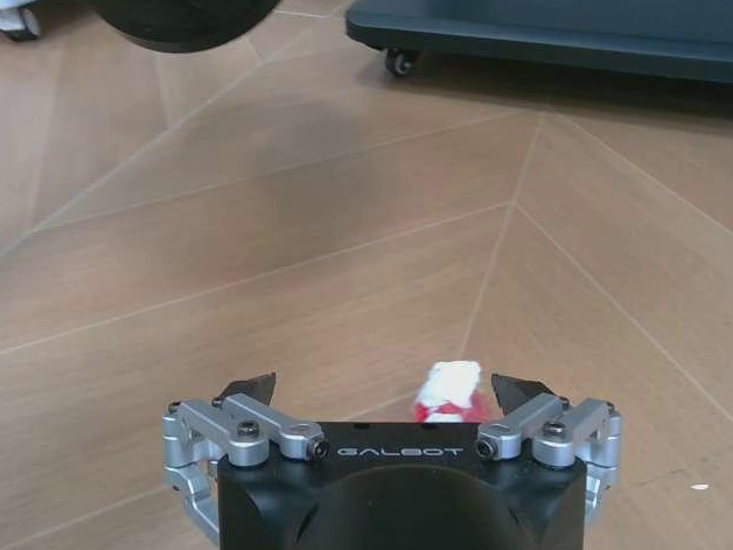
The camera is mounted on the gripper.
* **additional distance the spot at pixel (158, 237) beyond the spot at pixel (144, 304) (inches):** 2
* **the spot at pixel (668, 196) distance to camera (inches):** 16
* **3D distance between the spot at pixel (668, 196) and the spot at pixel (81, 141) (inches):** 24
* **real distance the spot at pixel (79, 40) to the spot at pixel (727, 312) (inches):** 37
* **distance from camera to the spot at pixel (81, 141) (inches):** 21
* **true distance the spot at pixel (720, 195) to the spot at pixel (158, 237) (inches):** 20
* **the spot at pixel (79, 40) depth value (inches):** 29
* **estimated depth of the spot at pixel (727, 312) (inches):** 13
